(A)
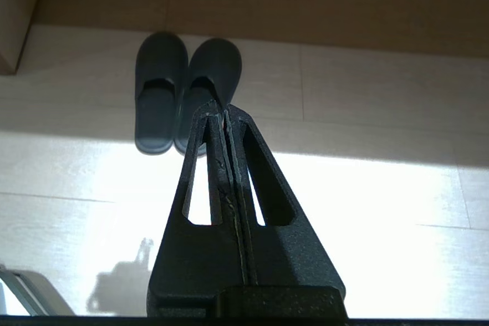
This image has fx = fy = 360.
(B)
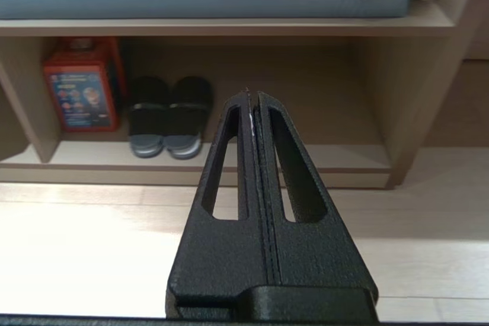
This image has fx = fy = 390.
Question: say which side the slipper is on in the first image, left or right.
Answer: left

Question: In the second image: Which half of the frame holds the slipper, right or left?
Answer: left

